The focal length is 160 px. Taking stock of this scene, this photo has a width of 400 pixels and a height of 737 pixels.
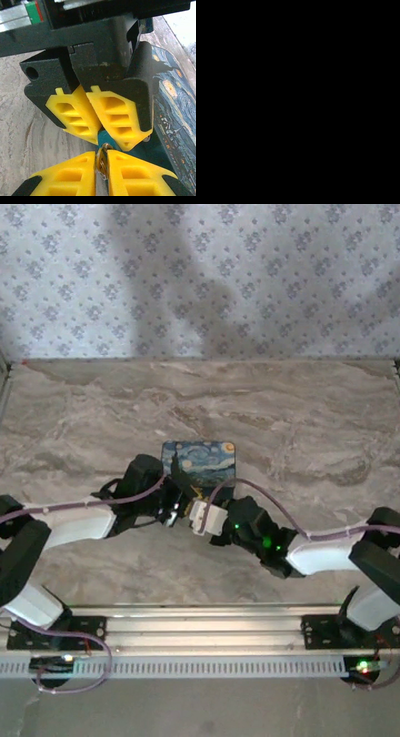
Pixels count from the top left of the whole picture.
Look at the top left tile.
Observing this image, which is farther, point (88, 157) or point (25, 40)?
point (88, 157)

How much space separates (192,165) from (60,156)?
0.113m

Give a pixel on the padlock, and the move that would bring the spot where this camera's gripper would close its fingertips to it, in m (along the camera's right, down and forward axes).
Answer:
[102, 137], offset (0.000, -0.012, 0.003)

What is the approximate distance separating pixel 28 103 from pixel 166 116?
13.1 centimetres

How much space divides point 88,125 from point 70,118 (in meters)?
0.011

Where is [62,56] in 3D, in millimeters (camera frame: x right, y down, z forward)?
(-14, -16, 62)

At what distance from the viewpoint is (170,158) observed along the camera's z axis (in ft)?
0.365

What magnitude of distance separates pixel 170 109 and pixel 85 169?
0.348ft

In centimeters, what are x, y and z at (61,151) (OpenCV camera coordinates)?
(-3.6, 5.2, 15.4)

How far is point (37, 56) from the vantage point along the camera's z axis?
0.069 m

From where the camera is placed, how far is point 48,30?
5.1 cm

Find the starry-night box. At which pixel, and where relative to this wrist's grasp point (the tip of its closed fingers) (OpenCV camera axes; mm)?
[185,123], offset (81, -12, 56)

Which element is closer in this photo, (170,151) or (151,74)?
(151,74)

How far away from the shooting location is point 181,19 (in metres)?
0.534

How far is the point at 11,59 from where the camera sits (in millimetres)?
171

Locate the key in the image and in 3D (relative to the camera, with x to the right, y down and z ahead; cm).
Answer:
(102,162), at (0.3, 3.7, 9.0)

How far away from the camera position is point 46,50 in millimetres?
73

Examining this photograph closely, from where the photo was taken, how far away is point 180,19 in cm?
53.8

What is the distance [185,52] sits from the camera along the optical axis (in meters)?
0.515

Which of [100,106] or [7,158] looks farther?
[7,158]
